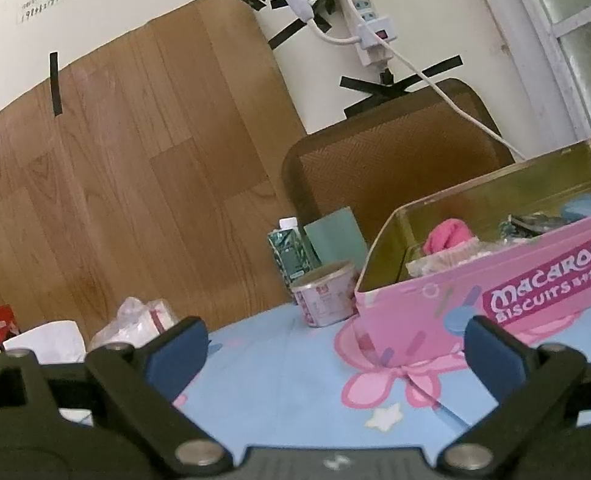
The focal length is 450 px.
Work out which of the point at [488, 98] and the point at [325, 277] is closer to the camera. The point at [325, 277].
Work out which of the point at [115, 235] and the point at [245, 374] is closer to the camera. The point at [245, 374].
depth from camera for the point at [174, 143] About 72.3 centimetres.
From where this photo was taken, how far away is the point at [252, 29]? About 69.1 centimetres.
